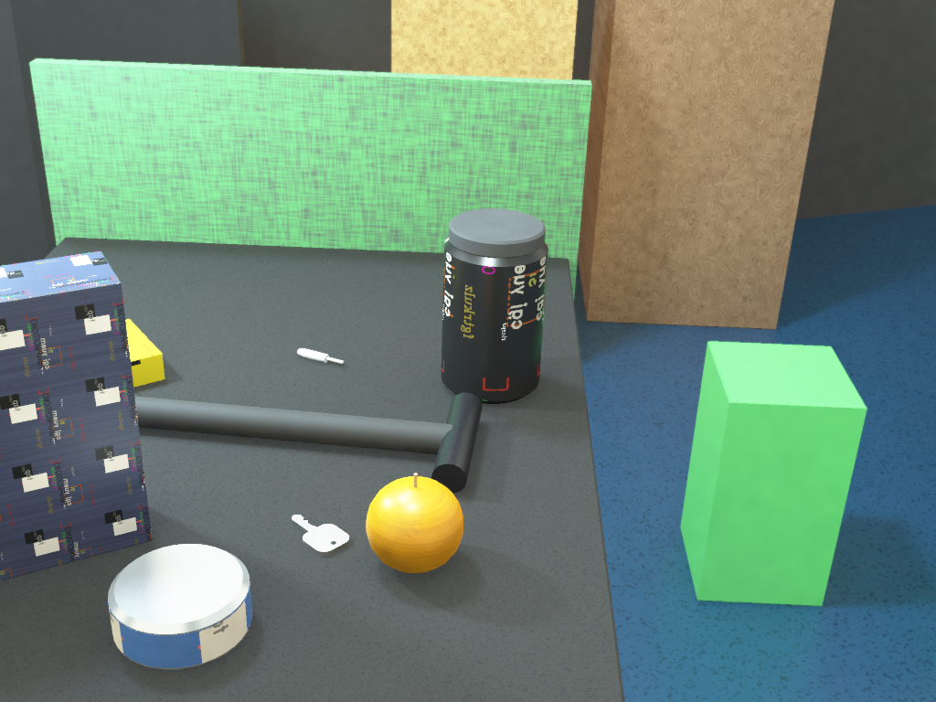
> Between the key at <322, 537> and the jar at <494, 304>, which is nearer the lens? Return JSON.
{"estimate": "key"}
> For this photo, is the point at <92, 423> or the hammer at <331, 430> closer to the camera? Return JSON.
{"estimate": "point at <92, 423>"}
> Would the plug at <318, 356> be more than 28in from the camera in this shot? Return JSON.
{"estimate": true}
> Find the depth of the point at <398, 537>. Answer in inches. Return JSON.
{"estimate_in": 28.0}
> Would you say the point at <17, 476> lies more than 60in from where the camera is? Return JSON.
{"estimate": false}
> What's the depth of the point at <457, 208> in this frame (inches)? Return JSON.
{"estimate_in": 48.6}
